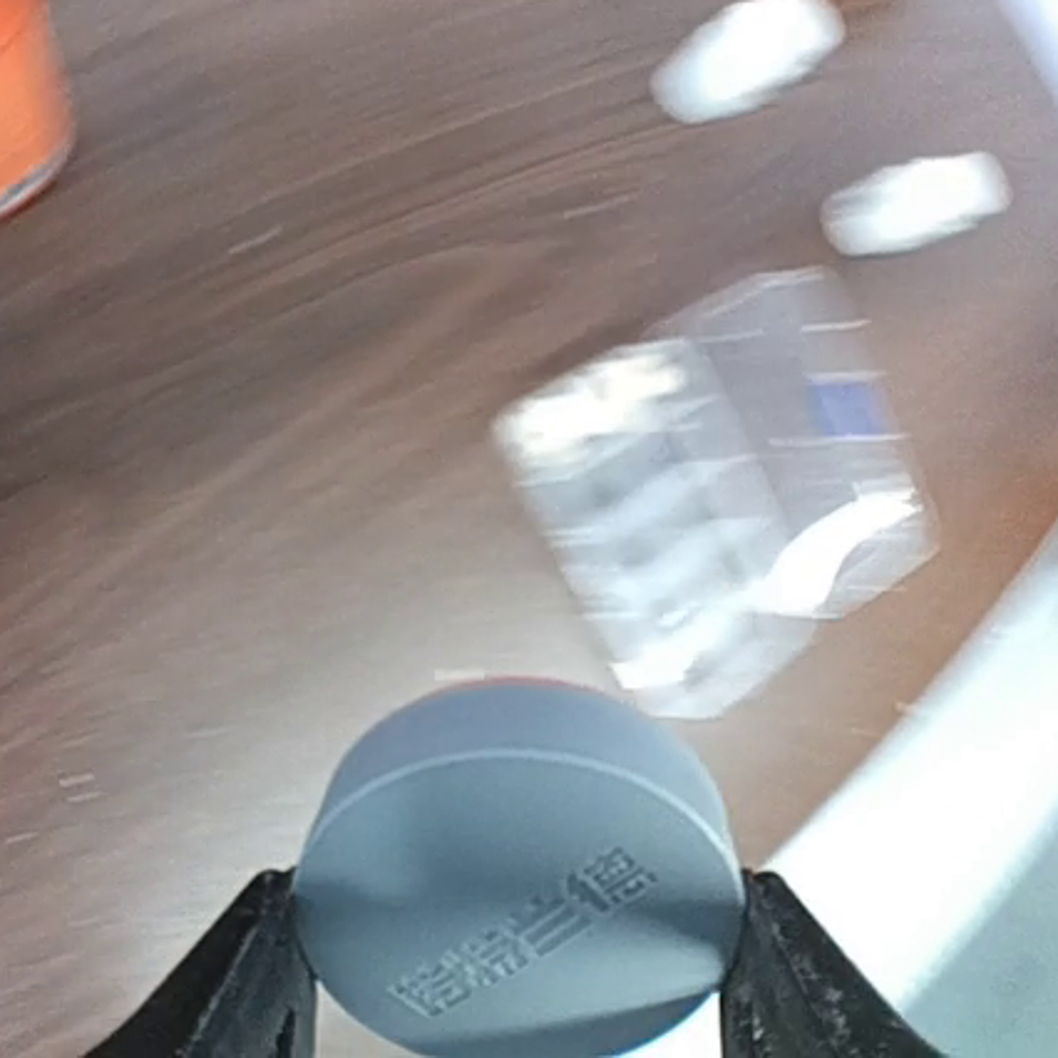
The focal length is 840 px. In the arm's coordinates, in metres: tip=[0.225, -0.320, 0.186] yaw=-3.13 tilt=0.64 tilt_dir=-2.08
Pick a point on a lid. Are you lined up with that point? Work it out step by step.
Lid: pixel (520, 885)
Where the gripper would land if it went straight down: (515, 921)
Offset right in the image ≈ -0.004 m
Offset up in the image ≈ 0.010 m
Image right, in the arm's axes = (cos(yaw), sin(yaw)) = (cos(-3.13), sin(-3.13)) = (-1.000, -0.012)
Image up, in the arm's axes = (-sin(yaw), cos(yaw)) = (0.012, -1.000)
Move = offset right · image right + offset up · image up = -0.004 · (-1.000, -0.012) + 0.010 · (0.012, -1.000) = (0.004, -0.010) m
Goal = tip + move = (0.225, -0.320) + (0.004, -0.010) = (0.229, -0.330) m
Length of the move = √(0.004² + (-0.010)²) = 0.011 m
Lined up (within 0.02 m)? 0.011 < 0.02, so yes
